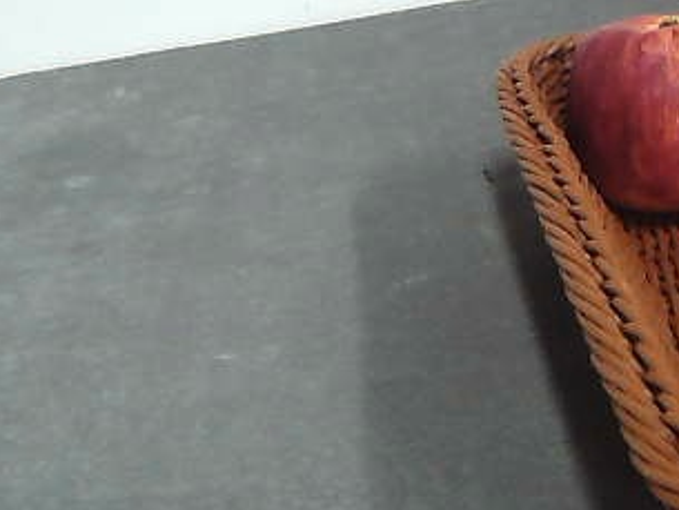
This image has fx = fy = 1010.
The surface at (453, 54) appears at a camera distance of 63 centimeters.
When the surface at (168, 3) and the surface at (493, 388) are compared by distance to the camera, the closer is the surface at (493, 388).
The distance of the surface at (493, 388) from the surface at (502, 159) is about 18 centimeters.
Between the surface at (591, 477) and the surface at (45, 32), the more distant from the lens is the surface at (45, 32).
